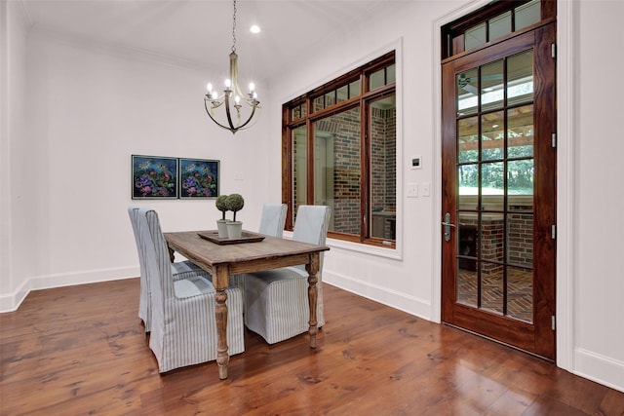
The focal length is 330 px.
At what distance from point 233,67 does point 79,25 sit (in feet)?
7.45

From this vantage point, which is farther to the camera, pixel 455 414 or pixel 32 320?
pixel 32 320

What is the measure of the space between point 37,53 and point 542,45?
5.12 metres

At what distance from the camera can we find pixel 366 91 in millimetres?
3703

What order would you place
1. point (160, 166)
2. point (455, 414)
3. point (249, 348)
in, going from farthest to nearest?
point (160, 166) → point (249, 348) → point (455, 414)

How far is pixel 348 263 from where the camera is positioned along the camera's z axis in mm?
3873

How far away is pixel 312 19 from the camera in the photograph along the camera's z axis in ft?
11.9

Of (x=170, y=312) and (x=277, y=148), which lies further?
(x=277, y=148)

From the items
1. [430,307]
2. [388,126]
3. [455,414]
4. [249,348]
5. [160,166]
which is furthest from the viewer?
[160,166]

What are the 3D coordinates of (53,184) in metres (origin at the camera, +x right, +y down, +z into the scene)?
(-3.13, -0.28, 3.95)

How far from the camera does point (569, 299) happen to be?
2027 millimetres

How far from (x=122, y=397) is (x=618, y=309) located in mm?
2811

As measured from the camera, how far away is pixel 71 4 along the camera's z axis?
10.9ft

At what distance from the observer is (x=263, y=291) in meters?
2.43

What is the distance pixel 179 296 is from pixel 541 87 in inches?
108

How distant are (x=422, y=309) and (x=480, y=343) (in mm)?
584

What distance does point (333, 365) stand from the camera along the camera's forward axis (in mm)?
2139

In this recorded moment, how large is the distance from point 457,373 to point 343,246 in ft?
6.74

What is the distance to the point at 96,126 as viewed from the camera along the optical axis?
4203 millimetres

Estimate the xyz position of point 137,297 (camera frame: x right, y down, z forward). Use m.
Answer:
(-1.91, 0.98, 3.59)

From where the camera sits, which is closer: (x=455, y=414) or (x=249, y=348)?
(x=455, y=414)

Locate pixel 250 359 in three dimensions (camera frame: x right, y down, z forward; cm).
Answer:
(-42, 103, 223)

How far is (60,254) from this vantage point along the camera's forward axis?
4.01 meters
